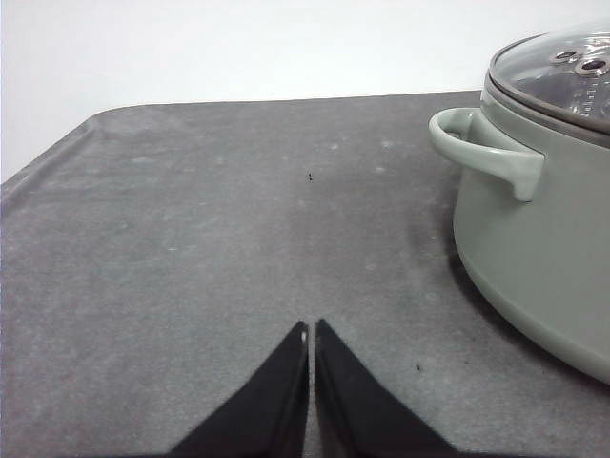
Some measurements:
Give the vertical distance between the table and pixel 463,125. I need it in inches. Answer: 4.6
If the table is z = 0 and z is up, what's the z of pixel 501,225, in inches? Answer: 3.1
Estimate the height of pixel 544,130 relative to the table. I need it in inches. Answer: 5.3
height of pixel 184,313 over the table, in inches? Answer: 0.0
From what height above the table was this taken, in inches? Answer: 8.3
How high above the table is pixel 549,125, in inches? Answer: 5.4
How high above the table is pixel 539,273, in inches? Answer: 2.6
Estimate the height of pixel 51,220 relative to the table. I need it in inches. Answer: 0.0
